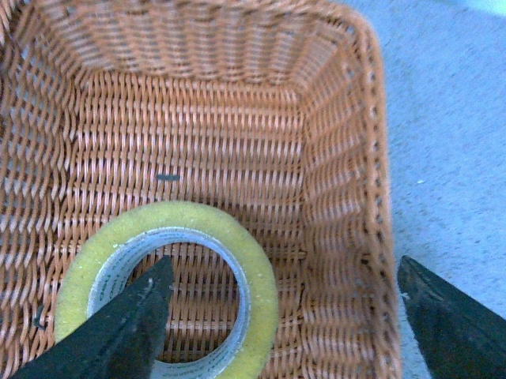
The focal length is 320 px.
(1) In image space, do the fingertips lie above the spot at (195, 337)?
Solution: Yes.
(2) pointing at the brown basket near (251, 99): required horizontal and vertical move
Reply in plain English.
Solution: Move the gripper 1.0 cm left and 1.0 cm up.
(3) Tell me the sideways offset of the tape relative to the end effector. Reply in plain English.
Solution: About 8.5 cm left.
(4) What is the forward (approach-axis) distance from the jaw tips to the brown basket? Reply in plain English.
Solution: The brown basket is 17.7 cm ahead.
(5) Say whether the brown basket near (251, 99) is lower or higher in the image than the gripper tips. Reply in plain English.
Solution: In the image, the brown basket near (251, 99) appears higher than the gripper tips.
